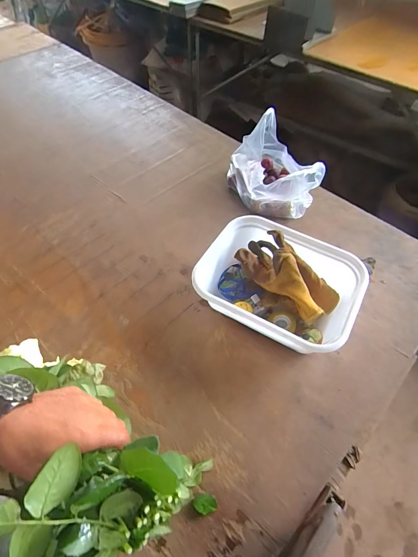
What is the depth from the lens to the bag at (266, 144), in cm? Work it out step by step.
Opposite edges: (243, 138), (307, 209)
Physical size across the line of sight: about 25.3 cm
Size in pixels = sqrt((307 - 243)^2 + (209 - 138)^2) = 96 px
Focal length: about 320 px
Depth = focal length * physical size / size in pixels = 320 * 25.3 / 96 = 84.3 cm
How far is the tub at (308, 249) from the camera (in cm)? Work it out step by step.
Opposite edges: (208, 246), (355, 320)
Physical size across the line of sight: about 33.9 cm
Size in pixels = sqrt((355 - 208)^2 + (320 - 246)^2) = 165 px
Depth = focal length * physical size / size in pixels = 320 * 33.9 / 165 = 65.7 cm
